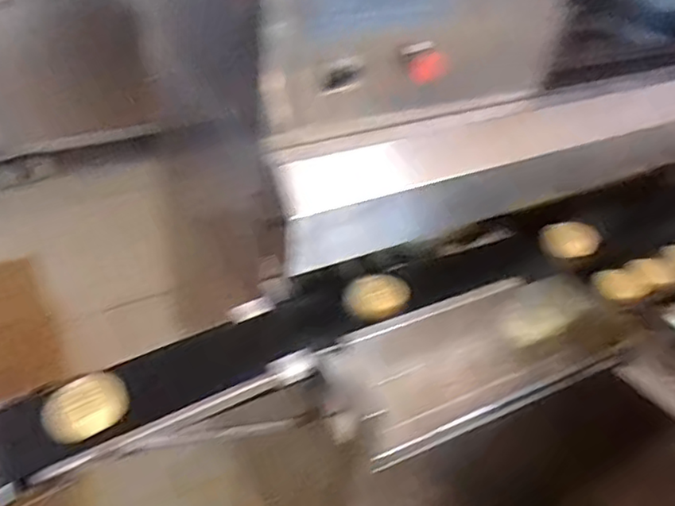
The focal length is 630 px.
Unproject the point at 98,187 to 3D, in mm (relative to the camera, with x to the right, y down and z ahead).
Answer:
(-891, -247, 2341)

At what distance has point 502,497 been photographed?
4.570ft

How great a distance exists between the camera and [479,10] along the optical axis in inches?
41.53

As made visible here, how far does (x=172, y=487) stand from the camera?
1.35m

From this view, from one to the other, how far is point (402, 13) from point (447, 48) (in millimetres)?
106

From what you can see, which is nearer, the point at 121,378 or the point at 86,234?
the point at 121,378

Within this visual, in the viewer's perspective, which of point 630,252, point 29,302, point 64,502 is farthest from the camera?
point 29,302

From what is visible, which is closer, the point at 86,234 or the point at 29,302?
the point at 29,302

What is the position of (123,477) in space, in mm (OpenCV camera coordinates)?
(-448, 471, 1328)

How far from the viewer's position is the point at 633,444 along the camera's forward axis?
1.34m

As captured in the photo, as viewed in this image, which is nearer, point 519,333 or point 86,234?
point 519,333

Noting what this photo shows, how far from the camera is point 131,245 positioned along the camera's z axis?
239.9 centimetres

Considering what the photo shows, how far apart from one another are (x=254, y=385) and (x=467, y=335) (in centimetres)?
41.6

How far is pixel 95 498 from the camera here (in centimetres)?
131.0

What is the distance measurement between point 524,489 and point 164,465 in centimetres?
77.5

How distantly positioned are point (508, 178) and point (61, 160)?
5.604 feet

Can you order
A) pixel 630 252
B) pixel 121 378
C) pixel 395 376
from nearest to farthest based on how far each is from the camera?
pixel 121 378 → pixel 395 376 → pixel 630 252

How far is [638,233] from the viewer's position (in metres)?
1.42

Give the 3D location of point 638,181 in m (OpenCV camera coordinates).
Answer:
(0.673, -0.160, 1.424)

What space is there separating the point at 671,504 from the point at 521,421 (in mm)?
321

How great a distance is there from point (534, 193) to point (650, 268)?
0.921ft

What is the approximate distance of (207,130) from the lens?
5.774ft

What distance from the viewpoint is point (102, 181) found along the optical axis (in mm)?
2317
